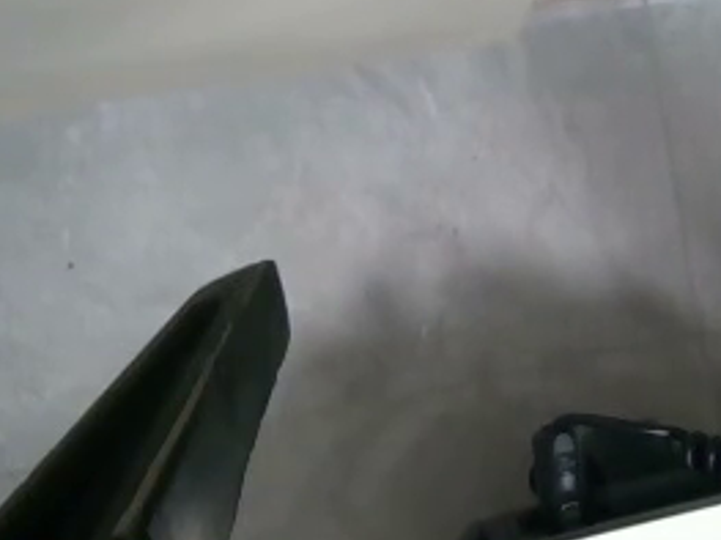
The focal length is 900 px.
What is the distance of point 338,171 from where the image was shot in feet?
2.13

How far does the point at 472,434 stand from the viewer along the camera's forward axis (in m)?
0.67

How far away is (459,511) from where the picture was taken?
26.43 inches

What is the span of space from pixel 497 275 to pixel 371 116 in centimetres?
14.2

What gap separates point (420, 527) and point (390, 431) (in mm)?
79

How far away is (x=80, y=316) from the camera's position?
26.22 inches

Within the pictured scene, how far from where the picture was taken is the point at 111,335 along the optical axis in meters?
0.67

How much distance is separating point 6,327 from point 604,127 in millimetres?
435

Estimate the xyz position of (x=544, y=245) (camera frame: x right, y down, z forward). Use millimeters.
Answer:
(135, -19, 650)

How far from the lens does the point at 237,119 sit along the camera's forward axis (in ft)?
2.13

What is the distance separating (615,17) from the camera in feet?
2.07

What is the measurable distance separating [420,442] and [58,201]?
0.30 meters

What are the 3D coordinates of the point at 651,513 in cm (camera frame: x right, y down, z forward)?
(14.9, 12.6, 43.8)

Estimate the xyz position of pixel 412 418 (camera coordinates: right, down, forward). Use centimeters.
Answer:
(4.0, 11.0, 66.8)

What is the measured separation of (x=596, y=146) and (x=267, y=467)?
33.4cm

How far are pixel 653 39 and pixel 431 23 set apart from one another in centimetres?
20.7

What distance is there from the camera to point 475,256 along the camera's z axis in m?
0.65

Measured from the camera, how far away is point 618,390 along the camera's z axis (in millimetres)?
659
